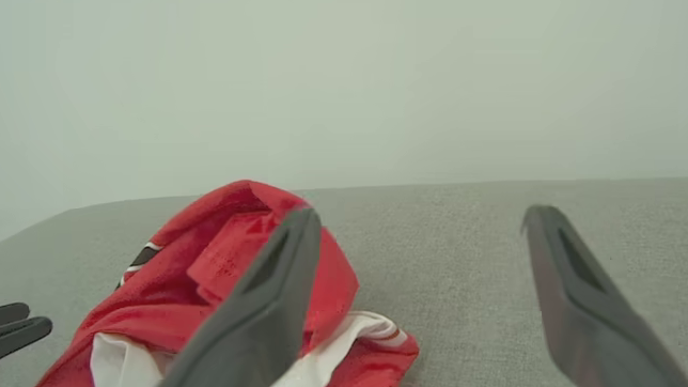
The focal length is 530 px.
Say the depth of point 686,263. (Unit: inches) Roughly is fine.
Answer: Approximately 11 inches.
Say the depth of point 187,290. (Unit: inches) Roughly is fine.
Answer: Approximately 10 inches.
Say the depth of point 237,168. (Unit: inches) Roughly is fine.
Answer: Approximately 28 inches.
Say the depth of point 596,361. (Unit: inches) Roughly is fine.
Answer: Approximately 3 inches.
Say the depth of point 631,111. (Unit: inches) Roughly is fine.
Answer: Approximately 20 inches.
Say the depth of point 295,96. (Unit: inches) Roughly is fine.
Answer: Approximately 25 inches.
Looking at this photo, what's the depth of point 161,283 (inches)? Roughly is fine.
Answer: About 10 inches.
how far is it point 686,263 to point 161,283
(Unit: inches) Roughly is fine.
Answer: roughly 11 inches
